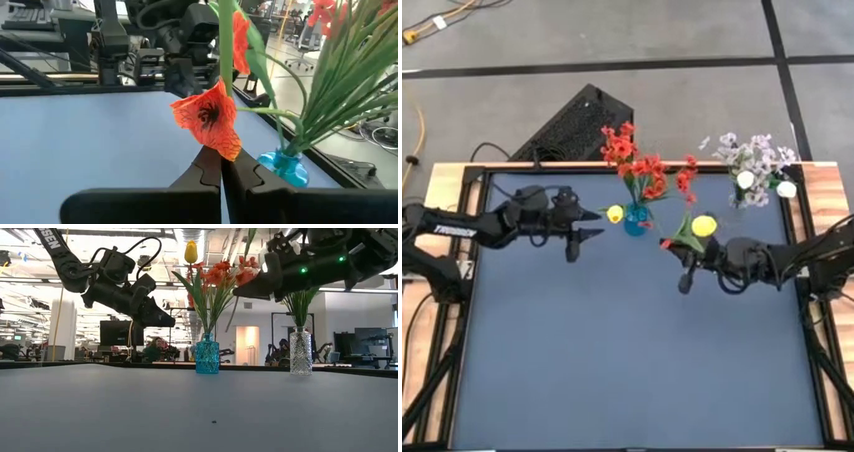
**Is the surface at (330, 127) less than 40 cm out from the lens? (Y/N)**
Y

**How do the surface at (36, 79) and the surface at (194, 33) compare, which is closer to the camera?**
the surface at (194, 33)

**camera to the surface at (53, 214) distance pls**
24.8 cm

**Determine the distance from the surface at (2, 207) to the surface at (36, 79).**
33.7 cm

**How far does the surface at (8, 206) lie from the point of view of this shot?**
24.9 cm

